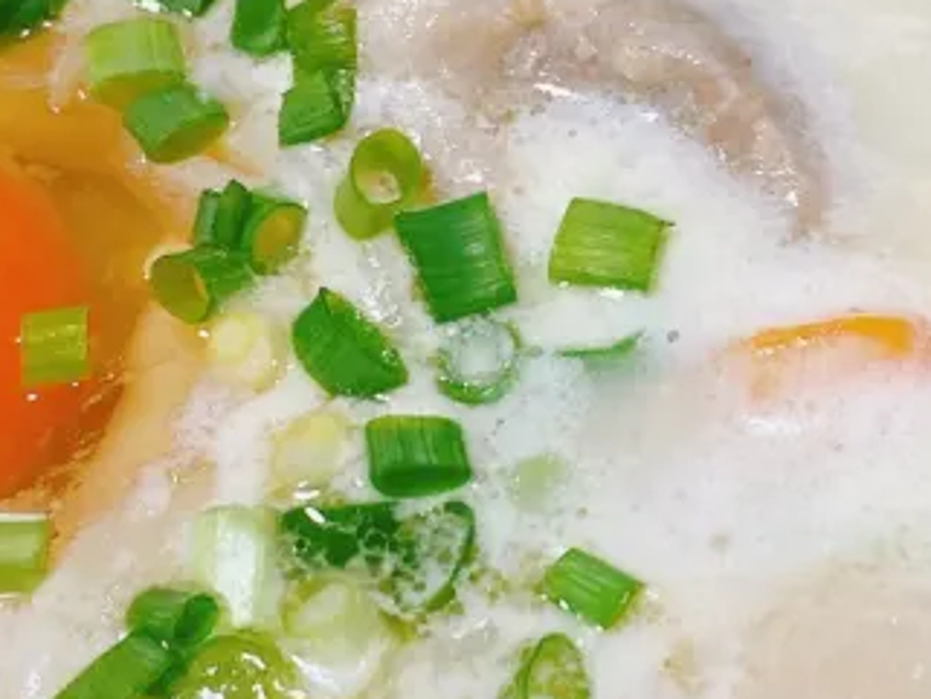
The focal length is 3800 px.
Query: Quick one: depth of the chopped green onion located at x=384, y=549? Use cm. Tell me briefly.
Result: Roughly 28.6 cm.
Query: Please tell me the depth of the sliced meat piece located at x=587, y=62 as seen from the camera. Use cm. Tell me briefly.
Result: Estimated at 31.0 cm.
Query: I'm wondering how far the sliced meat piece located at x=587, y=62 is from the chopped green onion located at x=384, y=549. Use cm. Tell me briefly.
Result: ~4.6 cm
